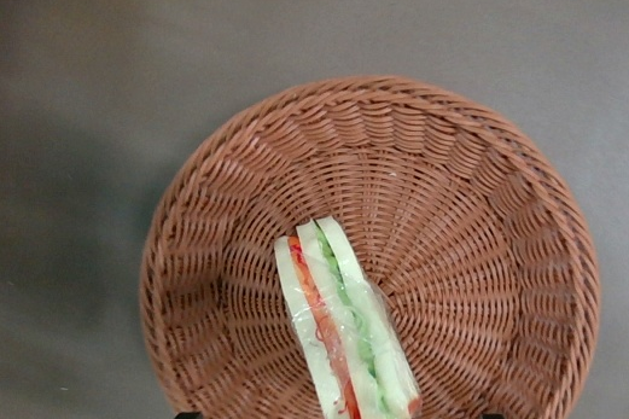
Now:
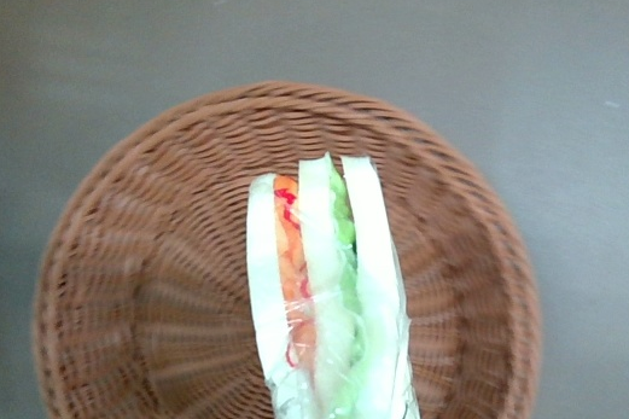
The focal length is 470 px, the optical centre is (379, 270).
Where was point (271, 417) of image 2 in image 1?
hidden
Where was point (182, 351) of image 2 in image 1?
[262, 305]
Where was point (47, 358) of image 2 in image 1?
[152, 300]
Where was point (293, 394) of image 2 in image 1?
moved
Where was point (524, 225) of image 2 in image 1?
[591, 235]
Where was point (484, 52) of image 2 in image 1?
[588, 64]
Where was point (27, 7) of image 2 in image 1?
out of view
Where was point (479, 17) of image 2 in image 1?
[591, 27]
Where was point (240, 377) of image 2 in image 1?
hidden
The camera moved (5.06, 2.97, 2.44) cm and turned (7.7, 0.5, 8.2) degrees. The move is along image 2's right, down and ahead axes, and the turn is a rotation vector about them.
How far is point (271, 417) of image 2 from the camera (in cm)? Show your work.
Same point in image 1: hidden, so can't triangulate
Depth ≈ 31.4 cm
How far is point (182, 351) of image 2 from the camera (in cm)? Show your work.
Same point in image 1: (262, 305)
Lens distortion: small
Without the rotation = (262, 305) rotated by (-7.7, -0.5, -8.2) degrees = (266, 387)
Disparity in x = 266 - 182 = 84 px
Pixels from centre = 266 - 379 = -113 px
Depth = (focal length * move right - pixels from centre * move ahead) / disparity = (470 * 5.06 - (-113) * 2.44) / 84 = (2378.2 - (-275.72)) / 84 = 2653.92 / 84 = 31.6 cm
